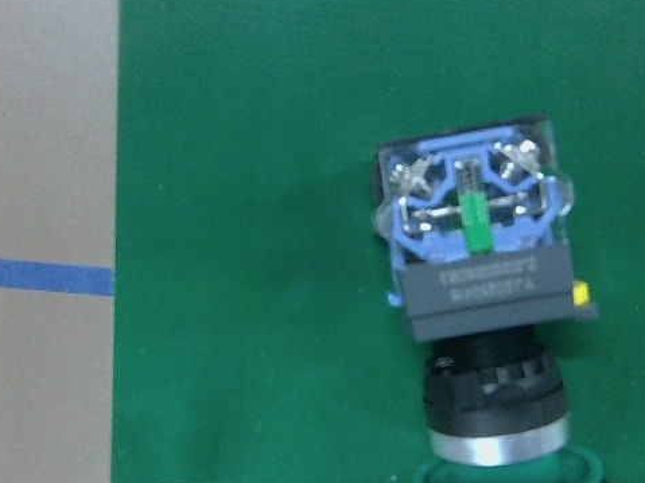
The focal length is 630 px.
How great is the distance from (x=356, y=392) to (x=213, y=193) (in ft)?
0.185

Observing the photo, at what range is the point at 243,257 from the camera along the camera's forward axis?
14.3 centimetres

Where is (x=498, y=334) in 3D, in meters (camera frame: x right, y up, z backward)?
(0.034, -0.018, -0.121)

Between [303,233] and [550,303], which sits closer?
[550,303]

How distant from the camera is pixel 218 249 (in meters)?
0.143

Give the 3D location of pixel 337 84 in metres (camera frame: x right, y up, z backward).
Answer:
(0.003, 0.035, -0.139)

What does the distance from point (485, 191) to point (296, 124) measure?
0.145 ft

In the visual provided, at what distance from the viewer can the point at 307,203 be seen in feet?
0.465

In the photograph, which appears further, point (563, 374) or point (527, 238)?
point (563, 374)

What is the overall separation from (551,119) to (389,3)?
1.71 inches

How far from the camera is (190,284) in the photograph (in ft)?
0.472

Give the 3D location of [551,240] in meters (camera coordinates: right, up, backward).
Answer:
(0.046, 0.000, -0.125)

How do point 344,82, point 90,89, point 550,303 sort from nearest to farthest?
point 550,303
point 344,82
point 90,89

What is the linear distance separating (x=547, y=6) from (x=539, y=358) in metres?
0.075

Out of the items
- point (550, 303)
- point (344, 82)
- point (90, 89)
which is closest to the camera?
point (550, 303)

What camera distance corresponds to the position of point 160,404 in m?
0.146

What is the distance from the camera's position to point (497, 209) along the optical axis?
12.4cm

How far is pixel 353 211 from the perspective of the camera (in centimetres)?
14.2

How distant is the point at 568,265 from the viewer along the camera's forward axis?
4.70 inches

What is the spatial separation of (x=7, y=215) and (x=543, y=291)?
18.1 centimetres

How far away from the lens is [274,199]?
0.142 meters

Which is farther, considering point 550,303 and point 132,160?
point 132,160

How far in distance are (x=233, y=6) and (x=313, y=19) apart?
0.017m
